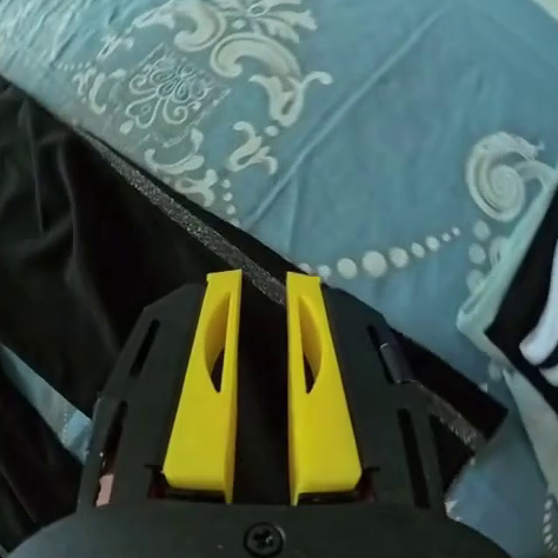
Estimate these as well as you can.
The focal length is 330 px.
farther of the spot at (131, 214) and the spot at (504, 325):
the spot at (131, 214)
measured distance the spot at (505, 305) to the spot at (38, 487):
16.7 inches
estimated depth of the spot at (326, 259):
10.4 inches
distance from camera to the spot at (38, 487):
8.6 inches
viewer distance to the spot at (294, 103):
11.3 inches
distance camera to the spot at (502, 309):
8.2 inches
